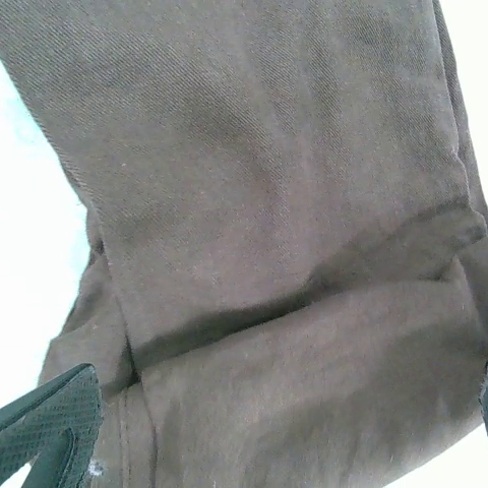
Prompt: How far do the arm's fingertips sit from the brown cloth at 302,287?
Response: roughly 121 millimetres

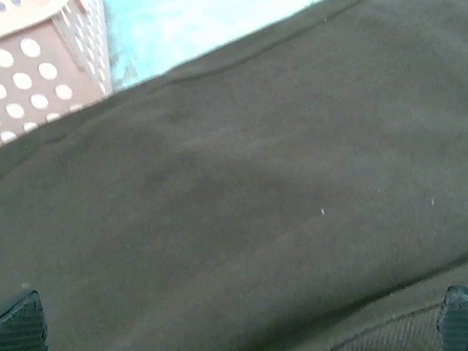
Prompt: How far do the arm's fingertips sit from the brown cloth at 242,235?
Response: roughly 94 millimetres

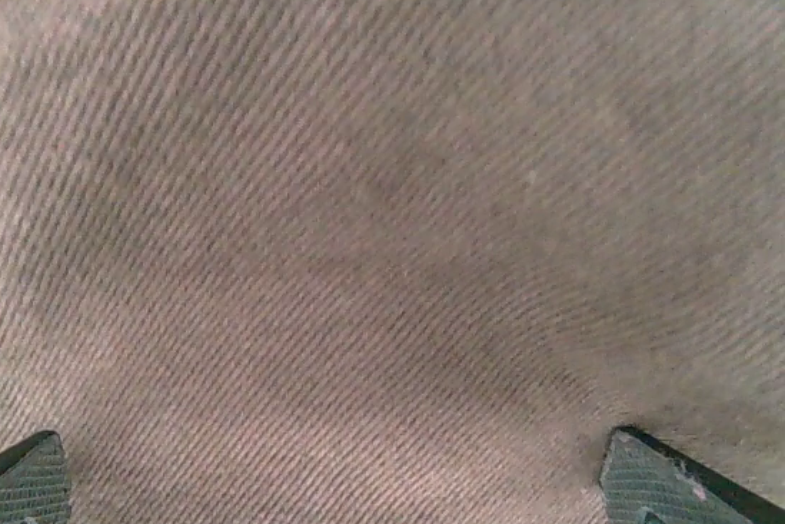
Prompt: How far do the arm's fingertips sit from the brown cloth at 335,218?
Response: roughly 41 millimetres

